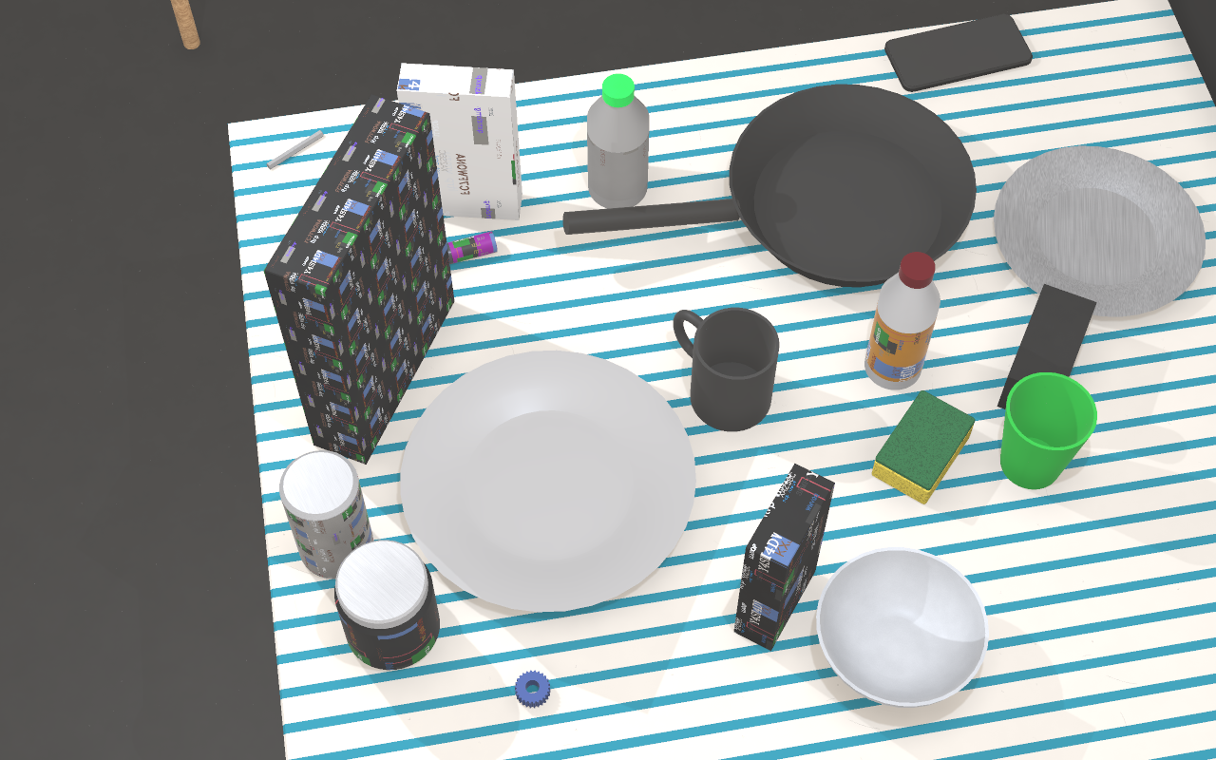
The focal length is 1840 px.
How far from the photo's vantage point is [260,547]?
265.7cm

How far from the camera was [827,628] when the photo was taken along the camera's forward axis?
1561 millimetres

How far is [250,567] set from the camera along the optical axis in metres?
2.641

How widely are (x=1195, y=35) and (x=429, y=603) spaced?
3.317ft

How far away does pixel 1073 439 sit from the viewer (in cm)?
163.7

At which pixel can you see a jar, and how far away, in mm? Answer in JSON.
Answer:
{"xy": [387, 604], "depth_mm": 1495}

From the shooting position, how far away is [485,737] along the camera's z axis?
1.540m

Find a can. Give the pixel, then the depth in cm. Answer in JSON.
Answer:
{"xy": [324, 509], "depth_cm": 151.4}

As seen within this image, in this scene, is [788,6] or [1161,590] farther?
[788,6]

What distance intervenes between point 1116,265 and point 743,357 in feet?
1.259

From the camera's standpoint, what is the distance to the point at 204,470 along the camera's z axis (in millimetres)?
2722

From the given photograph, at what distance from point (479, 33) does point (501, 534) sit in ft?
5.577

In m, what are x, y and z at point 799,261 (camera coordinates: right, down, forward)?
(0.186, -0.115, 1.784)

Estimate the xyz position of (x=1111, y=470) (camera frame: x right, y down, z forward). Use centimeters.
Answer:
(45.7, 8.2, 167.0)

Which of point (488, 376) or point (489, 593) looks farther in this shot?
point (488, 376)

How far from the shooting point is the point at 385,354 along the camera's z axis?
1621 millimetres

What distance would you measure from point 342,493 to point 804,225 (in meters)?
0.559

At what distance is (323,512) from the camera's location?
151.2 centimetres

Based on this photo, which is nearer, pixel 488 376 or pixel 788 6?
pixel 488 376
